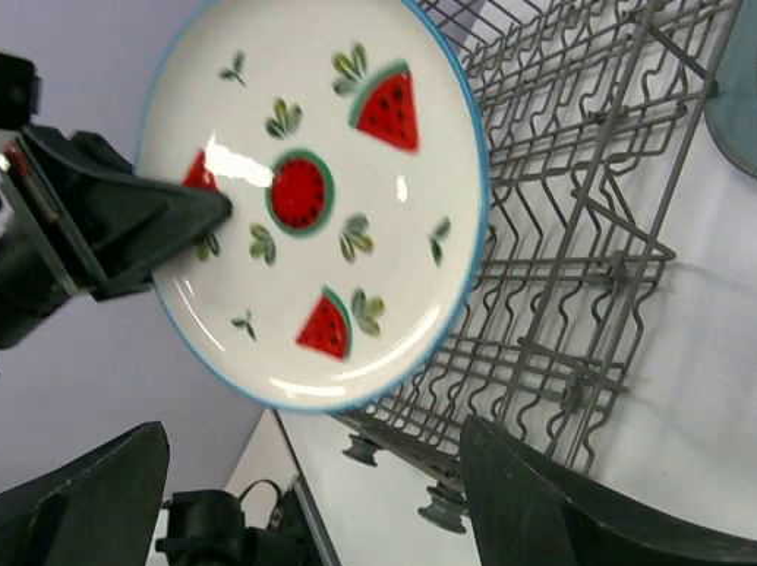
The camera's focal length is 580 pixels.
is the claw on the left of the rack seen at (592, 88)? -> yep
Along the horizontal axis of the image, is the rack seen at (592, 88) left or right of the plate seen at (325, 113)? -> right
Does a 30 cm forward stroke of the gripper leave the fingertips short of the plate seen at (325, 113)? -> nope
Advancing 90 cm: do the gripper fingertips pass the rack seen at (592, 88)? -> yep
